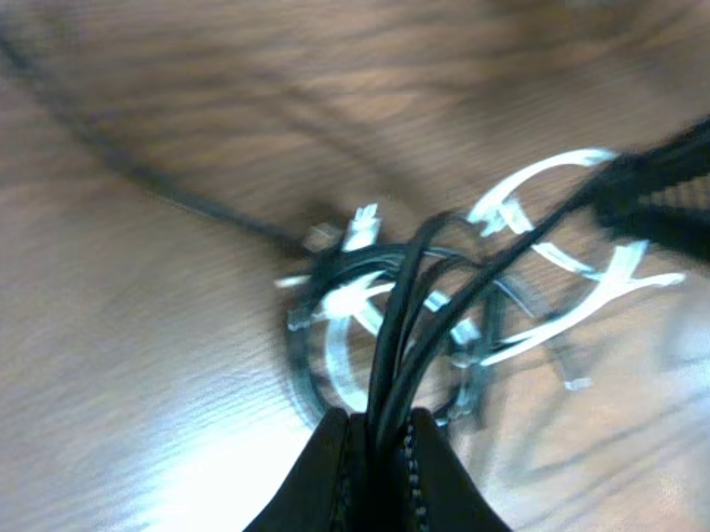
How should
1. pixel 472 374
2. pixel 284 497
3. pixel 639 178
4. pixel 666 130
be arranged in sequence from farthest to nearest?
pixel 666 130 → pixel 472 374 → pixel 639 178 → pixel 284 497

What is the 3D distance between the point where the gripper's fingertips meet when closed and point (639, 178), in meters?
0.152

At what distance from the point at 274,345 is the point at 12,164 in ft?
0.492

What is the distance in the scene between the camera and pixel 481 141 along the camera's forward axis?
11.86 inches

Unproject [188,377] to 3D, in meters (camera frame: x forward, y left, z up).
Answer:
(0.243, 0.083, -0.056)

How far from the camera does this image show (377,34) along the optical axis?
28.8 centimetres

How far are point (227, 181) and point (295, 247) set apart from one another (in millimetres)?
50

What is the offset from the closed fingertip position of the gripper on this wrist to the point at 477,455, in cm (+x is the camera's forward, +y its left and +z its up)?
(18.7, -6.9, -7.9)

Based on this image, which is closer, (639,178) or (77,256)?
(639,178)

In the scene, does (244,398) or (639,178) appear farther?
(244,398)

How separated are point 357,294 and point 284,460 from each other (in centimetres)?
9.5

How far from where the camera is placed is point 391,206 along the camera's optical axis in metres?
0.281

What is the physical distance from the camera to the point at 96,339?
0.234 m

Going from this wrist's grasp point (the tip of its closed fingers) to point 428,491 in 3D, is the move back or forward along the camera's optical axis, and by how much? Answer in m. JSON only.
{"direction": "back", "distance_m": 0.031}

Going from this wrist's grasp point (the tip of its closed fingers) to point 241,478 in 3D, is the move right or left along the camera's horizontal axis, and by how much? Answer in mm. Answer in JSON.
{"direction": "left", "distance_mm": 61}

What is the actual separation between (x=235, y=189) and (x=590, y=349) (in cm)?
24.5

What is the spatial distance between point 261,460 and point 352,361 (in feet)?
0.227

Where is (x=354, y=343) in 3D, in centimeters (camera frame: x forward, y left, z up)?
(26.8, 0.0, -4.3)

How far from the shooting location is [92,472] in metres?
0.229

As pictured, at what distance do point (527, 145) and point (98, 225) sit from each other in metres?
0.256

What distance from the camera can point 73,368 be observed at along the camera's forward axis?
0.230 m

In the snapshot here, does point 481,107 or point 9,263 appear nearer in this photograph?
point 9,263

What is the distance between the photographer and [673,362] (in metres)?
0.329

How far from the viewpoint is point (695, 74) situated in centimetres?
35.9

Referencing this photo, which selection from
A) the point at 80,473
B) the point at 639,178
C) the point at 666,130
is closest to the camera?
the point at 639,178

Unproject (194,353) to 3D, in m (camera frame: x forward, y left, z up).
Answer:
(0.245, 0.080, -0.044)

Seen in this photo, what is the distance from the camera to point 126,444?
9.19 inches
